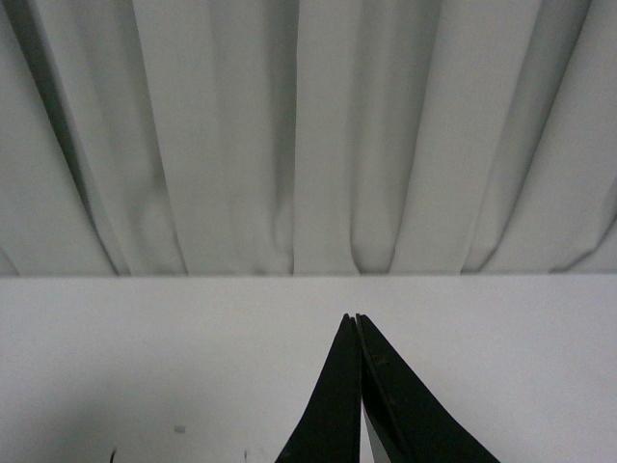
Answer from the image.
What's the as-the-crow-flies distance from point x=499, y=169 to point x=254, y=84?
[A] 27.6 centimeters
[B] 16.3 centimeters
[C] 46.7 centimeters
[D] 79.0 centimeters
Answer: A
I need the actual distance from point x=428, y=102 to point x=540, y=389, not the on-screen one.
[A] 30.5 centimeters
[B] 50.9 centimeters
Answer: A
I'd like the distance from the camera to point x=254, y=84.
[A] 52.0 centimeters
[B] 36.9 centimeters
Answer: B
